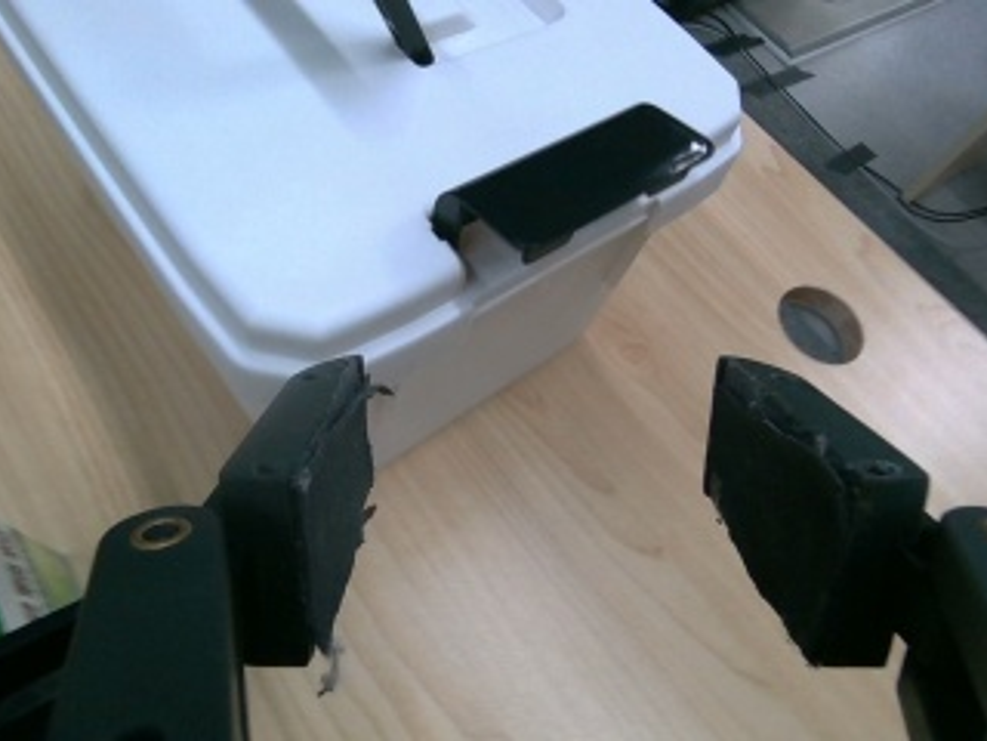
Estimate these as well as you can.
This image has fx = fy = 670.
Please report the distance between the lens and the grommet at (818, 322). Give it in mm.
361 mm.
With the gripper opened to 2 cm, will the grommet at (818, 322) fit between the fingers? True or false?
False.
